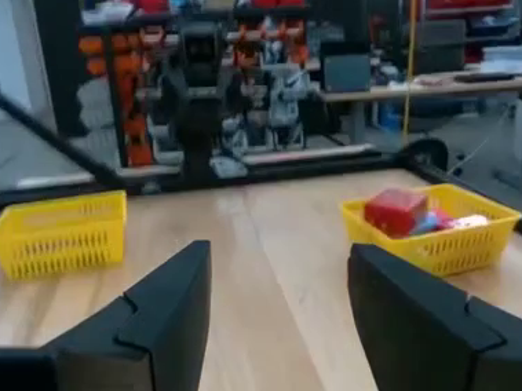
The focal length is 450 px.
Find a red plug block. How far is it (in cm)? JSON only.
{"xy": [395, 208], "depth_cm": 43.8}
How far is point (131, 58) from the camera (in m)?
2.830
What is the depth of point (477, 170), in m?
3.236
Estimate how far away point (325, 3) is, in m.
4.372
